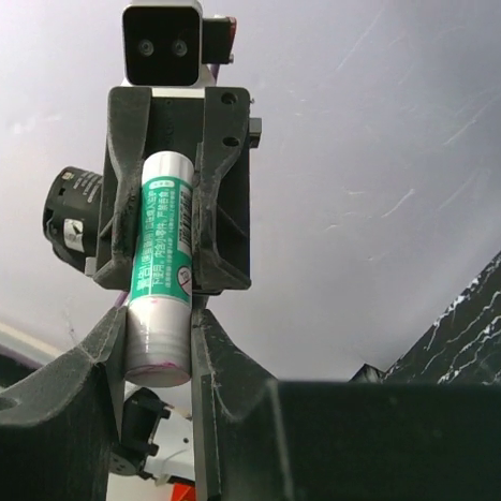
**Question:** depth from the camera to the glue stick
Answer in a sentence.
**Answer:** Along the camera's viewing axis, the glue stick is 5 in out.

